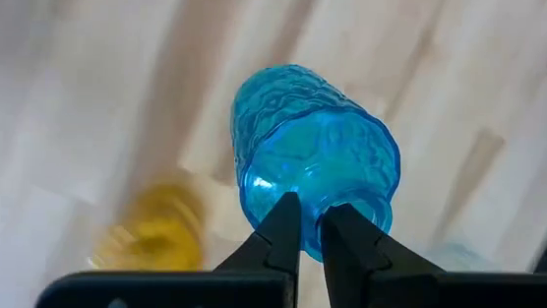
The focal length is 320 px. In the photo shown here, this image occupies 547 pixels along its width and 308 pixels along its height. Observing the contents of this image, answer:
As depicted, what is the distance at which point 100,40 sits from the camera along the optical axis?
0.214m

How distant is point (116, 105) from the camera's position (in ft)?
0.730

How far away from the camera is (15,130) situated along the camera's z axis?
215mm

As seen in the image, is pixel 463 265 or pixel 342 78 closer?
pixel 342 78

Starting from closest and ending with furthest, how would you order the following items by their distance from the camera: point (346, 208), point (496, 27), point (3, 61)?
point (346, 208)
point (3, 61)
point (496, 27)

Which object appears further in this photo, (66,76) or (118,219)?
(118,219)

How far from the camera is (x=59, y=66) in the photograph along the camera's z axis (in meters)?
0.212

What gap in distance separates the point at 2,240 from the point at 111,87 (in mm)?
132

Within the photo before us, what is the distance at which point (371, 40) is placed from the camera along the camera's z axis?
0.244m

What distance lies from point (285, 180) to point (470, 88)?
0.783 feet

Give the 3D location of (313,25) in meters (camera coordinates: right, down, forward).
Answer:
(0.030, -0.096, 0.235)

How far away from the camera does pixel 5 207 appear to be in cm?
22.2

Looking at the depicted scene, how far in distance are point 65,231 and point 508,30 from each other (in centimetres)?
38.6

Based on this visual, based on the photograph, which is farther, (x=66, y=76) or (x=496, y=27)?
(x=496, y=27)

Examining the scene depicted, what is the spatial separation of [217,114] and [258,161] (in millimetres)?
134

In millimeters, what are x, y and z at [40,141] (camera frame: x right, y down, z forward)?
(-157, -9, 218)

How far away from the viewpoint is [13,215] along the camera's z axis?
224 mm

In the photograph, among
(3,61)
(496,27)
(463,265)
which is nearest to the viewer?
(3,61)

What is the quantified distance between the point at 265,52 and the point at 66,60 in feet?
0.435

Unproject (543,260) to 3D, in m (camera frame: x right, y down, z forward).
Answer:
(0.277, 0.109, 0.315)

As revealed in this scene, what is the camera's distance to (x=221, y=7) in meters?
0.223

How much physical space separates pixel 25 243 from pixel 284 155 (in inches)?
8.85

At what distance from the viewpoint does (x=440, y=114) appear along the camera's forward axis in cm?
26.6
